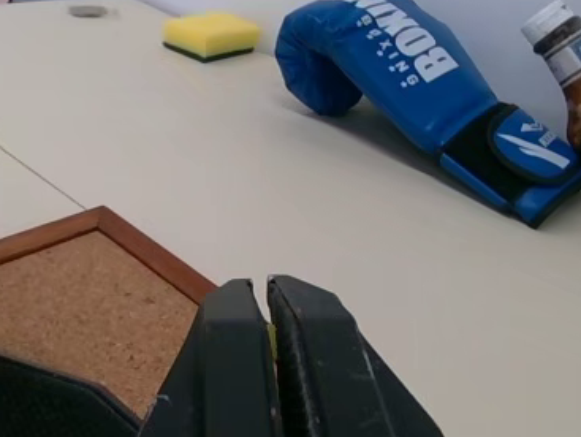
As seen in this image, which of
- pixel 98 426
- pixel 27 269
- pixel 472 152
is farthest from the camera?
pixel 472 152

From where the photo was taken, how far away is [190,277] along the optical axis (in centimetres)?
33.3

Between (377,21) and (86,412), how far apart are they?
49.7 centimetres

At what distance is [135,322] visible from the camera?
0.293 metres

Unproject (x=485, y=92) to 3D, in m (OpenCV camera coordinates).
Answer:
(0.164, -0.107, 0.561)

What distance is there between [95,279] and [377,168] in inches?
11.30

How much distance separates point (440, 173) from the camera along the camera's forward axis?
548 mm

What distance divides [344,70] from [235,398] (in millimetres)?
520

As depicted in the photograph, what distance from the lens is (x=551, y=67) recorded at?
0.548 m

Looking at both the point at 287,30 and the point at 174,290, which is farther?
the point at 287,30

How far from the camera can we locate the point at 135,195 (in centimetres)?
41.9

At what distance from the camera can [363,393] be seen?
66mm

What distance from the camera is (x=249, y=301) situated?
8.8 centimetres

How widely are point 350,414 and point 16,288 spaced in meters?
0.273

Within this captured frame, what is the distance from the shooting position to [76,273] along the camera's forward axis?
316 mm

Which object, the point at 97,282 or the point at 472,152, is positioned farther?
the point at 472,152

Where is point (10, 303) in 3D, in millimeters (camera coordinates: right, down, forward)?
(-135, 41, 284)

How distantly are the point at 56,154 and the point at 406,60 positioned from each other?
0.301 metres

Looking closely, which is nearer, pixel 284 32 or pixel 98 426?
pixel 98 426

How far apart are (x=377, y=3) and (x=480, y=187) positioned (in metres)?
0.193

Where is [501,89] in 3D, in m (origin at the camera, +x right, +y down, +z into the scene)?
(0.198, -0.123, 0.630)

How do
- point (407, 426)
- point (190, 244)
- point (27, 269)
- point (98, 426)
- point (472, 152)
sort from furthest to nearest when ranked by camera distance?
point (472, 152) → point (190, 244) → point (27, 269) → point (98, 426) → point (407, 426)

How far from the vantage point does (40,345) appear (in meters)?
0.264
